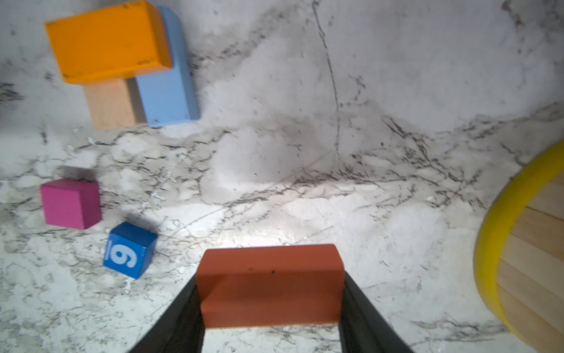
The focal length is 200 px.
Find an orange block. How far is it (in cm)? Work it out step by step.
Pixel: (108, 43)
Opposite edges: (55, 56), (165, 32)
Span in pixels = √((165 − 55)² + (56 − 32)²) = 113 px
True span ≈ 5.9 cm
Distance = focal length × true span ÷ span in pixels = 200 × 5.9 ÷ 113 = 10.4 cm
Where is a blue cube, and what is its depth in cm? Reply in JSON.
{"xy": [130, 248], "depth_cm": 14.7}
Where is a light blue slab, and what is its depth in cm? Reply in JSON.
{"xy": [167, 92], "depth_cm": 12.0}
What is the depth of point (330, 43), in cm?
12.3
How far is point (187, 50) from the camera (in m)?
0.13
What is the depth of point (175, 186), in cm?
15.0
